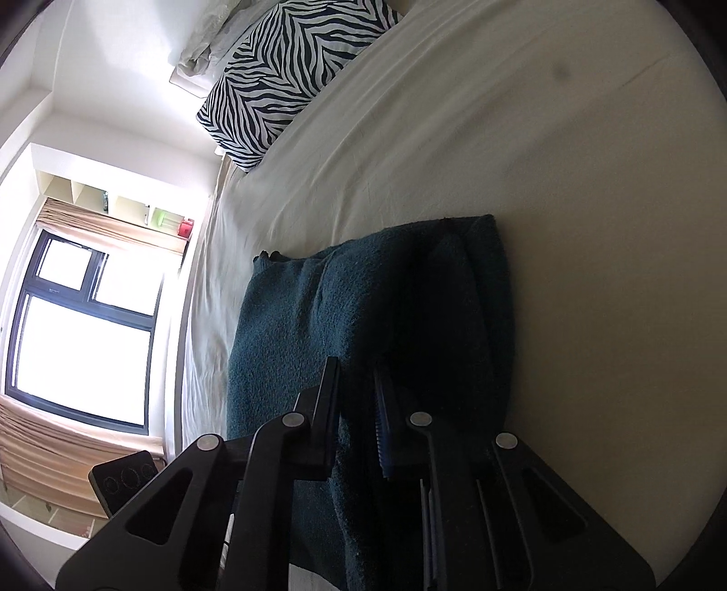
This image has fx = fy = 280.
depth of the spot at (196, 313) - 27 inches.
depth of the spot at (471, 263) - 5 inches.
depth of the spot at (168, 138) - 64 inches.
depth of the spot at (454, 363) - 4 inches.
depth of the spot at (223, 252) - 24 inches.
depth of the spot at (277, 427) - 3 inches.
camera range to the spot at (164, 250) - 91 inches.
